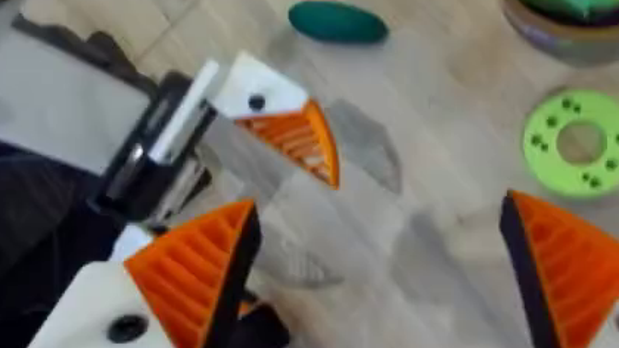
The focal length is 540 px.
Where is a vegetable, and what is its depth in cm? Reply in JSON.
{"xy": [338, 22], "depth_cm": 47.2}
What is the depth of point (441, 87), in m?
0.480
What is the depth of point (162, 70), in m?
0.548
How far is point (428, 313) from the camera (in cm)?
48.4
